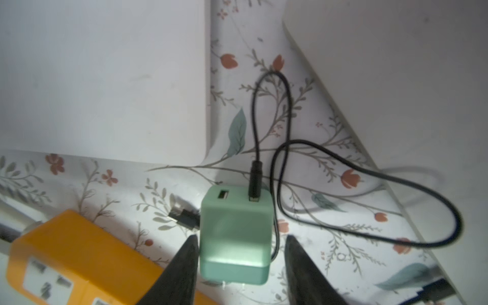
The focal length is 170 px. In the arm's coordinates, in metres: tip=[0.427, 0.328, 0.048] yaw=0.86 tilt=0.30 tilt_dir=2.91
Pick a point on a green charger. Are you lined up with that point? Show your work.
Green charger: pixel (234, 227)
Where the gripper would land: (242, 246)
Gap right in the picture ≈ -0.003 m
Gap up in the picture ≈ 0.016 m
Picture right, in the arm's axes = (cos(yaw), sin(yaw)) = (cos(0.86), sin(0.86)) = (0.652, 0.758)
Picture up, in the arm's axes = (-sin(yaw), cos(yaw)) = (-0.758, 0.652)
Move = gap right × picture right + gap up × picture up = -0.003 × (0.652, 0.758) + 0.016 × (-0.758, 0.652) = (-0.014, 0.008) m
Goal = tip + move = (0.427, 0.328) + (-0.014, 0.008) = (0.413, 0.336) m
Length of the move = √((-0.014)² + 0.008²) = 0.016 m
Lined up (within 0.02 m)? 0.016 < 0.02, so yes
